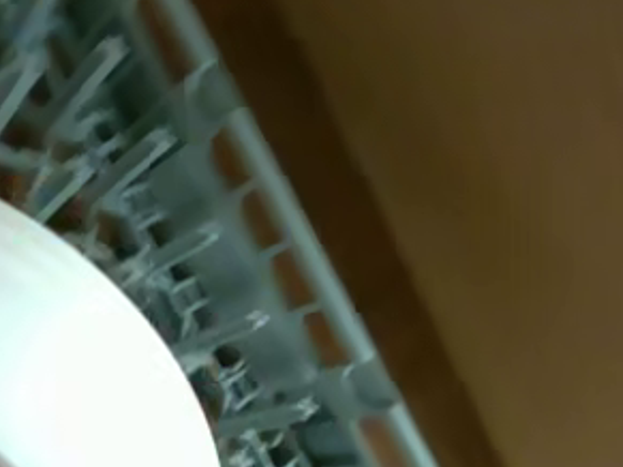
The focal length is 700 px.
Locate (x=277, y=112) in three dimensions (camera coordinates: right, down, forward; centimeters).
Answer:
(-3.0, -9.7, 57.3)

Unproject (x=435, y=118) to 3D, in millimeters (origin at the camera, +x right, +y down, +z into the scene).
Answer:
(95, -89, 578)

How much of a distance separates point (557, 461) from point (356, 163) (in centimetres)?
29.8

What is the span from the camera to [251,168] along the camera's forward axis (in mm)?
394

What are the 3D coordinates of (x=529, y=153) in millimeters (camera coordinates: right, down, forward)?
(157, -58, 544)

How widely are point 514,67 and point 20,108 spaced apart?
13.69 inches

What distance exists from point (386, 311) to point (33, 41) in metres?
0.34

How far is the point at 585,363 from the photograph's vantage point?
1.830 feet

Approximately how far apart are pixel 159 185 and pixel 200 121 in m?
0.05

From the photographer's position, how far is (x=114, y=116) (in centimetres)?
43.3

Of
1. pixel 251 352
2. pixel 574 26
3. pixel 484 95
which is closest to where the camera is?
pixel 251 352

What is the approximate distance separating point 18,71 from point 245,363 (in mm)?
221

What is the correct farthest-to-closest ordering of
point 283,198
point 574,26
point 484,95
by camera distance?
point 484,95
point 574,26
point 283,198

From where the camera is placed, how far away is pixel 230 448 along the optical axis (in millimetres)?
405

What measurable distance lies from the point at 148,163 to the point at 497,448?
0.40 m

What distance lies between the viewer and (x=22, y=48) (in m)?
0.40

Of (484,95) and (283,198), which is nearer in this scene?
(283,198)

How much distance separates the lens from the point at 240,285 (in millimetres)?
421

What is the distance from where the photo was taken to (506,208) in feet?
1.85

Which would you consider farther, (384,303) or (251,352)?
(384,303)

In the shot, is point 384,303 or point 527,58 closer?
point 527,58

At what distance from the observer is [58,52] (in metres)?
0.42

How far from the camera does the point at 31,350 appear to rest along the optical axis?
0.07 m
